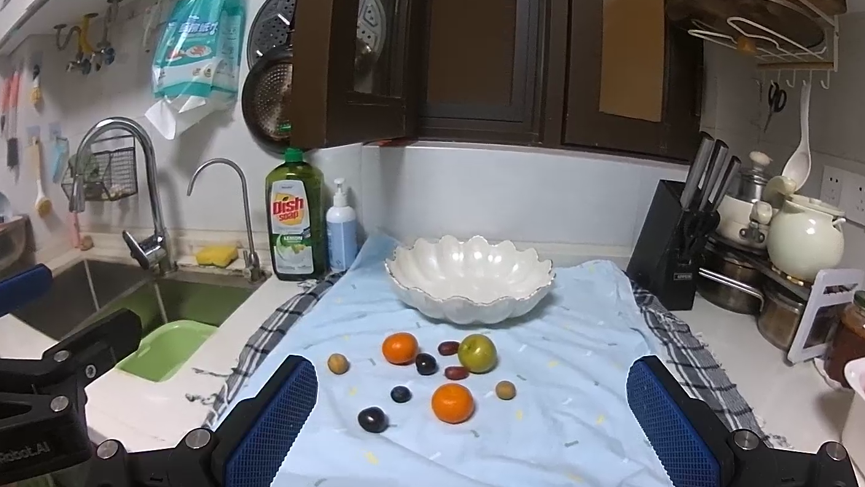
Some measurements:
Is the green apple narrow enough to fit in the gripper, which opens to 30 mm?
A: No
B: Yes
A: No
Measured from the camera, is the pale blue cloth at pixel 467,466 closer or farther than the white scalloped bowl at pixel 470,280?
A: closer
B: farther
A: closer
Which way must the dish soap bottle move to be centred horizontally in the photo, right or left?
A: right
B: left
A: right
